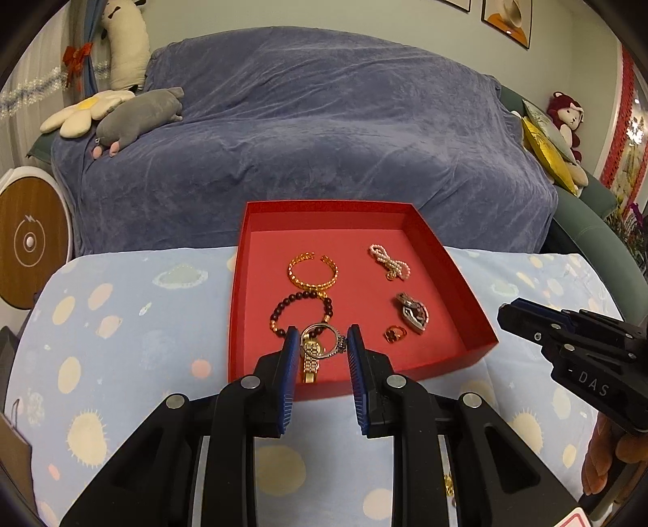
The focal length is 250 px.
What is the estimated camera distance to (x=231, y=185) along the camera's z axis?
26.89 inches

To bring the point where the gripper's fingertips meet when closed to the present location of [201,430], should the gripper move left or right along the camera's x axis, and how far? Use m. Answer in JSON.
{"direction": "left", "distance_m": 0.039}

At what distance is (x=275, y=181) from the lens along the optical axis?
2.272 feet

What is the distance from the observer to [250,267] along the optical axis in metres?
0.297

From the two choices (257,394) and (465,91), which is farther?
(465,91)

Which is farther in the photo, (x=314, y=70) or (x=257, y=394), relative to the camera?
(x=314, y=70)

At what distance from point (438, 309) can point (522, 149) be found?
1.359 metres

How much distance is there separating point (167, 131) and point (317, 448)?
1.043 meters

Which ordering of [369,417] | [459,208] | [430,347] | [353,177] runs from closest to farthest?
[369,417] → [430,347] → [353,177] → [459,208]

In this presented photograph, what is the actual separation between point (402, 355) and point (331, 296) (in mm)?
101

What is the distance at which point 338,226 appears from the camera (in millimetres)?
363

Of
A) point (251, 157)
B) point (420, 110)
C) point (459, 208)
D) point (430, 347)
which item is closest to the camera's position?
point (430, 347)

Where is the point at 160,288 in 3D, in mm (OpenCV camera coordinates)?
(-201, 19, 258)

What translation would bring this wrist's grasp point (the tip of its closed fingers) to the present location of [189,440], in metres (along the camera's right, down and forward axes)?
(-0.039, 0.014, -0.078)

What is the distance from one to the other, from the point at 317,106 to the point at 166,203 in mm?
693

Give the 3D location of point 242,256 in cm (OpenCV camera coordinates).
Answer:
(-9.1, -1.7, 26.5)

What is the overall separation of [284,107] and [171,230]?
25.58 inches

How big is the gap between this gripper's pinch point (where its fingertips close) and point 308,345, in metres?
0.103

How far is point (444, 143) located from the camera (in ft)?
2.734

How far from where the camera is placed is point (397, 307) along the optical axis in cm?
27.6

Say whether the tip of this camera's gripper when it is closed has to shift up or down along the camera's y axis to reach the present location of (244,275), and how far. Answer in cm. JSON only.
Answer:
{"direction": "up", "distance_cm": 3.2}

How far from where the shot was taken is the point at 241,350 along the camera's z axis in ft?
0.689

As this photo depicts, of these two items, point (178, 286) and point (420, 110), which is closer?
point (178, 286)

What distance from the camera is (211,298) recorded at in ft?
0.852

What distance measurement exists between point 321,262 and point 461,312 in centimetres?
18.0

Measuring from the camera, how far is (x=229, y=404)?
0.063m

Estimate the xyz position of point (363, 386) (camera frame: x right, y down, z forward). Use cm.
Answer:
(1.3, 3.8, 7.8)
